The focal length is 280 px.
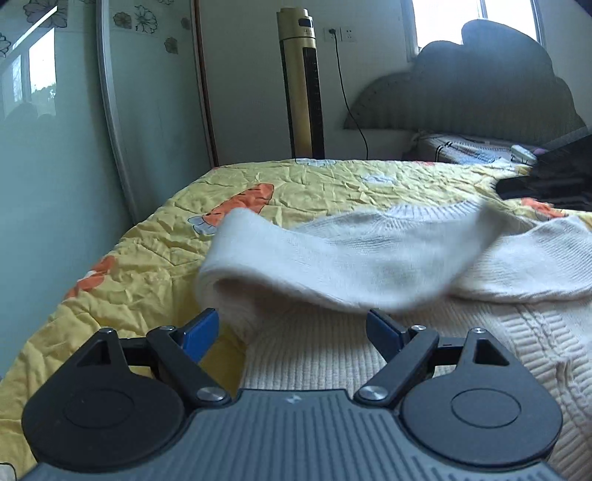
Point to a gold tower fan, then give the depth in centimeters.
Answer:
[301, 85], 87.4 centimeters

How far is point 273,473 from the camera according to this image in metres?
0.037

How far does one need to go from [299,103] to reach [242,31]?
2.400 feet

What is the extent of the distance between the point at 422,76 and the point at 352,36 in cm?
42.3

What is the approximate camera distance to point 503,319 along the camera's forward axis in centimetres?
18.9

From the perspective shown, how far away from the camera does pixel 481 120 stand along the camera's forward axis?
1.210 m

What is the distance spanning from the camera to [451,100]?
1.189 metres

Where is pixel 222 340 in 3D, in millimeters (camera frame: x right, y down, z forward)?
(-56, 76, 206)

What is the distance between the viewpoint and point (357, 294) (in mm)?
225

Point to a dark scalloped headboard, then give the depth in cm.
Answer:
(477, 85), 111.2 cm

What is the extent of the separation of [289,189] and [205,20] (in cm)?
137.2

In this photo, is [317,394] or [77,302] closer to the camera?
[317,394]

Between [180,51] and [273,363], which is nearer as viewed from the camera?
[273,363]

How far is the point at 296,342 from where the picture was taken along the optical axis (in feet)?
0.629

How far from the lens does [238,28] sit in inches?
44.36

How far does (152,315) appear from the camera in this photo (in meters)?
0.234

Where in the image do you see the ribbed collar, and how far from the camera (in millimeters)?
[429,210], 375 millimeters

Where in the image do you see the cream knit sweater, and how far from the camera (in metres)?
(333, 351), 0.184 metres

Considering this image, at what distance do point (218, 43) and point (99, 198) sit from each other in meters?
1.100

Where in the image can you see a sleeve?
(315, 259)

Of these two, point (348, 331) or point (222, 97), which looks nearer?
point (348, 331)

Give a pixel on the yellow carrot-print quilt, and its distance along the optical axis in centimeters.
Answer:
(155, 259), 32.2 centimeters

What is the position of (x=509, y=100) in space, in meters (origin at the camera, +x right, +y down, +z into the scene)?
(1.297, -0.872, 1.103)
